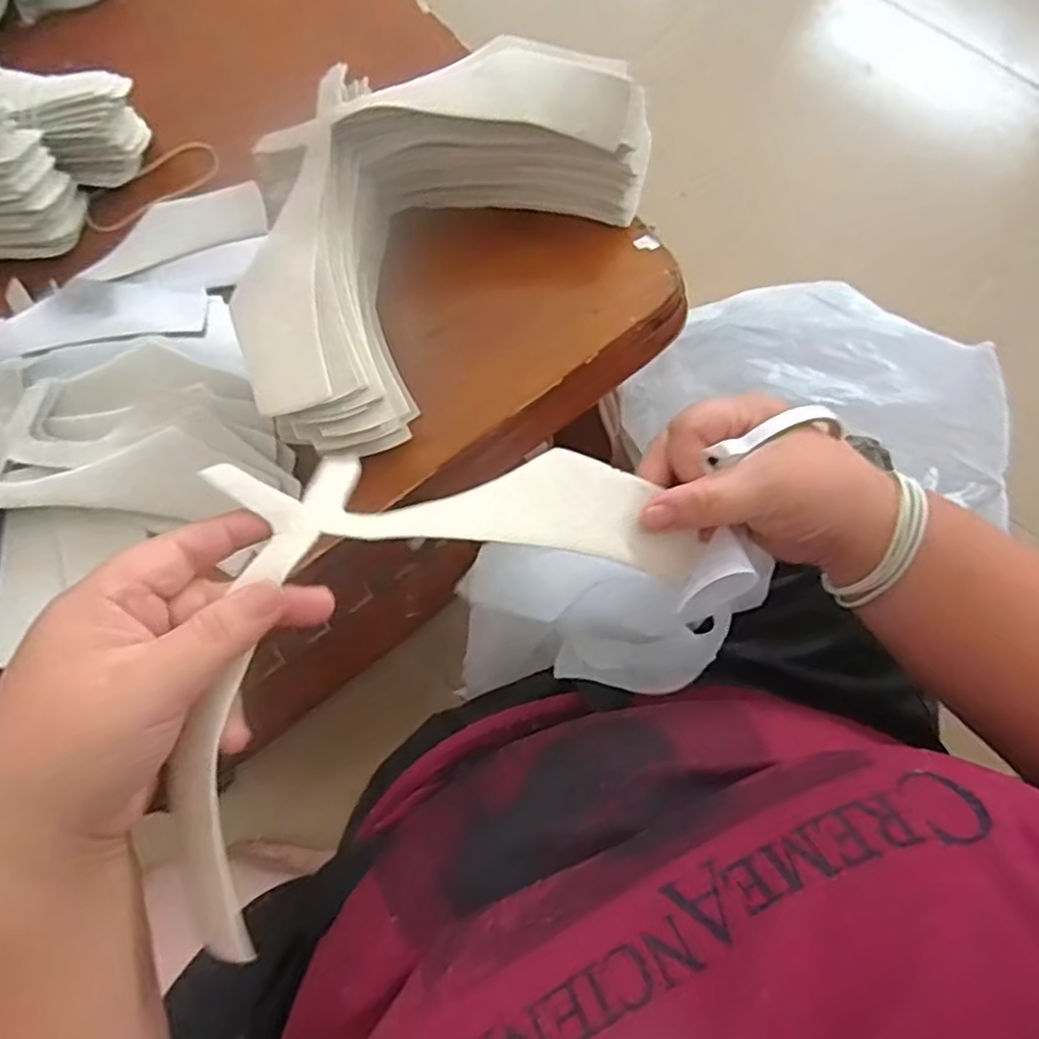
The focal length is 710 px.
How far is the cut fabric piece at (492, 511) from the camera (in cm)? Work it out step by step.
Opposite edges: (191, 896), (657, 487)
True size: about 26.7 cm
Size in pixels = sqrt((657 - 191)^2 + (896 - 487)^2) = 620 px
Depth = focal length * true size / size in pixels = 710 * 26.7 / 620 = 30.6 cm
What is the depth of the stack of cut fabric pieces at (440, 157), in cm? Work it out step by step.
Opposite edges: (259, 411), (618, 61)
True size: about 31.0 cm
Size in pixels = sqrt((618 - 259)^2 + (411 - 61)^2) = 501 px
Depth = focal length * true size / size in pixels = 710 * 31.0 / 501 = 43.9 cm
